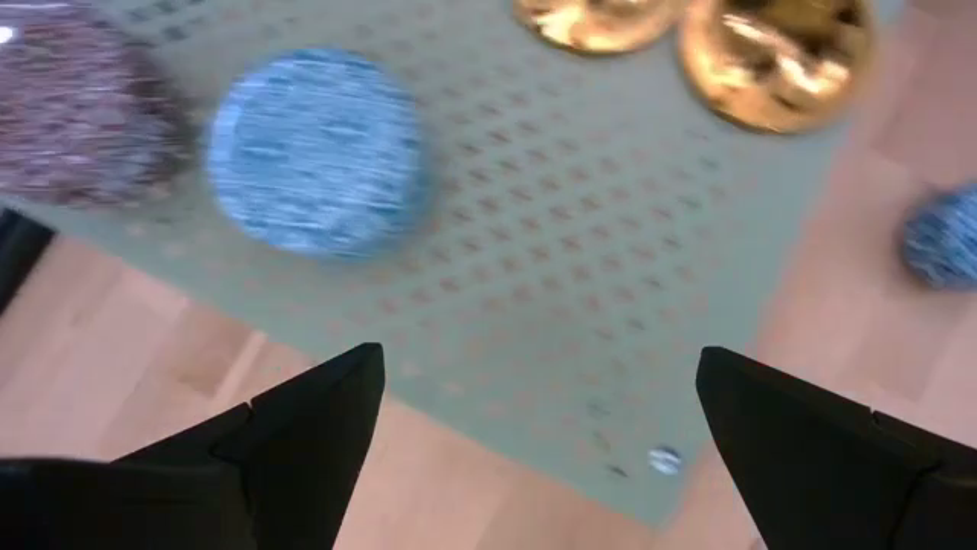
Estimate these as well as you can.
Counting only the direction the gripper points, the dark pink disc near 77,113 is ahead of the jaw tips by 0.054 metres.
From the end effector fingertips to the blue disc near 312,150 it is 0.089 metres.
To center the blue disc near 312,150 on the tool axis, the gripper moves 0.062 metres left and 0.042 metres up.
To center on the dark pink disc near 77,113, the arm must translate left.
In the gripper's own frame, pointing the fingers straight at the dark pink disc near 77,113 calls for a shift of 0.132 metres left and 0.052 metres up.
